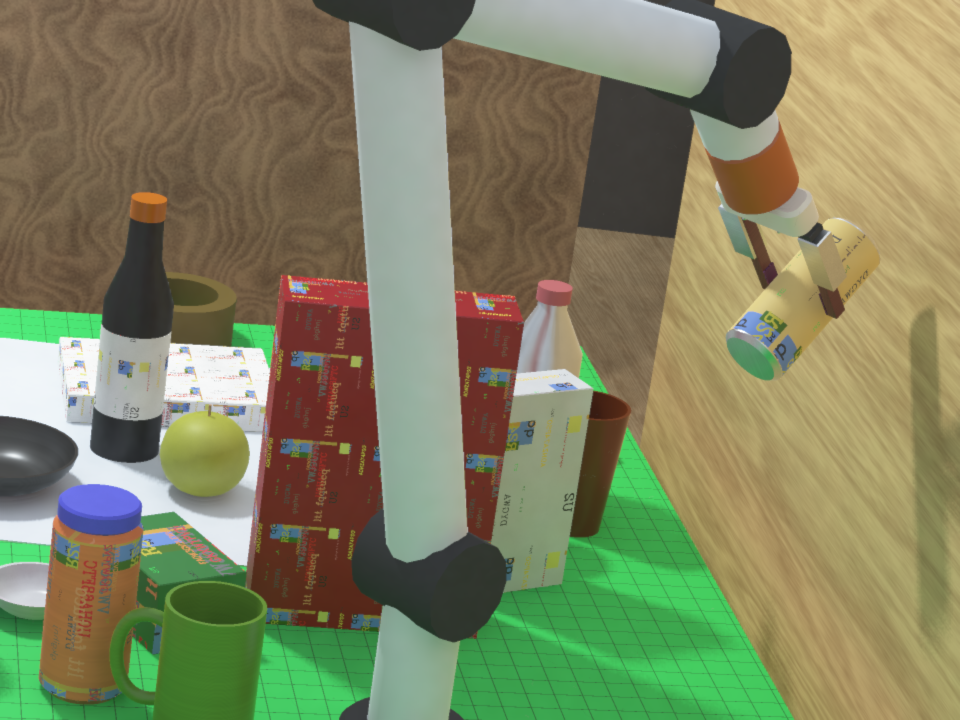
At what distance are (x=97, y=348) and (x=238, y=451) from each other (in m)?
0.294

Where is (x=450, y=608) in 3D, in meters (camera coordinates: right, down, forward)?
(-0.020, 0.169, 1.941)

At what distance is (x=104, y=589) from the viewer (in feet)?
6.610

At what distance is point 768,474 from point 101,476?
0.591m

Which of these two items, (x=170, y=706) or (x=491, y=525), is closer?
(x=170, y=706)

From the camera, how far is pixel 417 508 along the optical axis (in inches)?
75.39

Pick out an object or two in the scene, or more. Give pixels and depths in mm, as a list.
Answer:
- mug (200, 652): 1961 mm
- bottle (134, 342): 2423 mm

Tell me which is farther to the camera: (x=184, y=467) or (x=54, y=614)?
(x=184, y=467)

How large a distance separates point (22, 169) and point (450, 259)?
44.12 inches

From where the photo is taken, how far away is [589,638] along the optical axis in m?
2.266

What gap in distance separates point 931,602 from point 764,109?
41.0 cm

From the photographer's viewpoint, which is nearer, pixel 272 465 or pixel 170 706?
pixel 170 706

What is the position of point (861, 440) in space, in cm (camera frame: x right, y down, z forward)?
(31.0, 6.5, 231.6)

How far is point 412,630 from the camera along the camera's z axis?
1.960m

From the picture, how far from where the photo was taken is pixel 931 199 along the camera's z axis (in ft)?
7.210

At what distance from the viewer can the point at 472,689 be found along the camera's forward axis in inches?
84.90

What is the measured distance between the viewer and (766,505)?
2.545m

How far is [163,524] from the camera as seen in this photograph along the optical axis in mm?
2218
